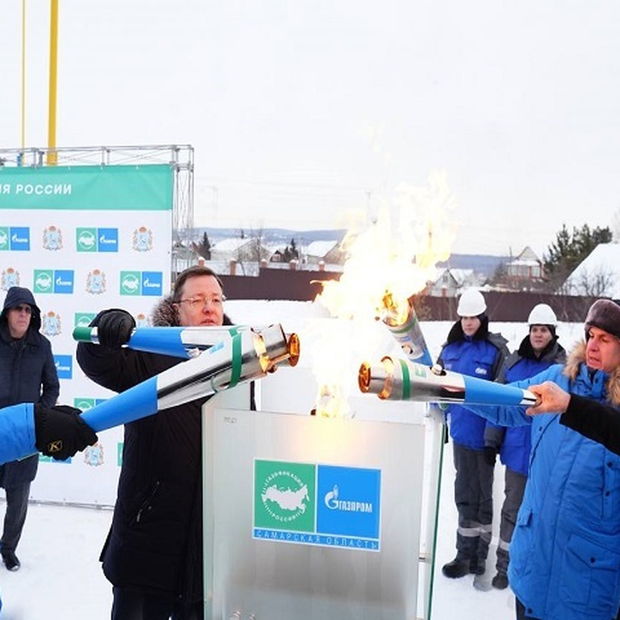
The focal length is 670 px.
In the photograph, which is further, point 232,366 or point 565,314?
point 565,314

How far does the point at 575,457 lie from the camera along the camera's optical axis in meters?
2.34

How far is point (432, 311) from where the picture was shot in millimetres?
20766

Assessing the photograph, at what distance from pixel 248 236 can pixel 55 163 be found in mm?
12146

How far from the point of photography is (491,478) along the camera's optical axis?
15.2 ft

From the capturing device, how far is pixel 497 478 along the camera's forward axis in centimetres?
523

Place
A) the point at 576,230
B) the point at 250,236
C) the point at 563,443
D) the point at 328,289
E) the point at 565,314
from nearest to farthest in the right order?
1. the point at 328,289
2. the point at 563,443
3. the point at 250,236
4. the point at 565,314
5. the point at 576,230

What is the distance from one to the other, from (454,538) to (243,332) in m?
4.10

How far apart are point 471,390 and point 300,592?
68cm

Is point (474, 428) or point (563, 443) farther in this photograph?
point (474, 428)

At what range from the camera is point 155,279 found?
539 centimetres

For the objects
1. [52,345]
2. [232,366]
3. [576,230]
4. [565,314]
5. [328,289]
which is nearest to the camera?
[232,366]

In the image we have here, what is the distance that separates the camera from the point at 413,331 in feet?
7.73

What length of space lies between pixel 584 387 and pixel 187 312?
148 cm

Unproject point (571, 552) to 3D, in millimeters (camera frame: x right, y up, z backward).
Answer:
(916, -849, -2330)

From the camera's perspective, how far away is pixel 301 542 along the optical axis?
170 centimetres

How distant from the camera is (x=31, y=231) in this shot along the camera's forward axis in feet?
18.5

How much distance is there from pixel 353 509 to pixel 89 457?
4.45m

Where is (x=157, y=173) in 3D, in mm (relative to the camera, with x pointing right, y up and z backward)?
(-1230, 1104, -5379)

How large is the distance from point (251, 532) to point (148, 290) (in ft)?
12.9

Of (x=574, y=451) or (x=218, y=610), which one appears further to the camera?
(x=574, y=451)

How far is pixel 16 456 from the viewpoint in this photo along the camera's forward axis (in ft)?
5.95

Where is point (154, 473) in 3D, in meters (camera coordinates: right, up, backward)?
(-0.54, -0.57, -2.32)
